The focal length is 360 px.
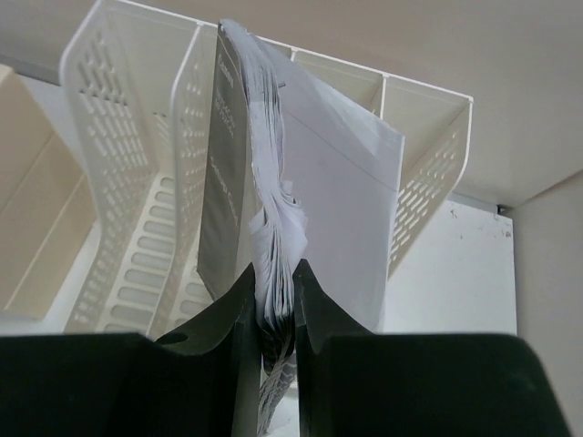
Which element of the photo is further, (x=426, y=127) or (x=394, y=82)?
(x=426, y=127)

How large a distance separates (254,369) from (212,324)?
25mm

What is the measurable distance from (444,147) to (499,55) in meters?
0.145

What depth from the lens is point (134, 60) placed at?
12.96 inches

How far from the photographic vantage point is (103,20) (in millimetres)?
288

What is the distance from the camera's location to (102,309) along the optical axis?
0.434 m

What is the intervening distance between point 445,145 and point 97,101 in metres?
0.315

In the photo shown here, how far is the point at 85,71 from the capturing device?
0.284m

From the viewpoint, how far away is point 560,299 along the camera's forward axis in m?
0.486

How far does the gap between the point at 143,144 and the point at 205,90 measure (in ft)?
0.524

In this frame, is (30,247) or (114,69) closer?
(114,69)

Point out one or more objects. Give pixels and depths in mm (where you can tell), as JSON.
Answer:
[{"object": "booklet", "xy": [337, 210]}, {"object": "file rack", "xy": [118, 118], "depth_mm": 358}]

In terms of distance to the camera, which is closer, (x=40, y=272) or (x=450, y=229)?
(x=40, y=272)

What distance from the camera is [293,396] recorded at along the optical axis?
0.444 meters

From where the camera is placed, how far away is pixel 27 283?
14.77 inches

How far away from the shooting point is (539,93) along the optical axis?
40.9 cm

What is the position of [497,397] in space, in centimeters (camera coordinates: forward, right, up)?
(3.0, 1.7, -1.5)

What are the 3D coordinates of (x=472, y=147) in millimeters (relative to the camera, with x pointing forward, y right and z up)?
(512, 256, 106)
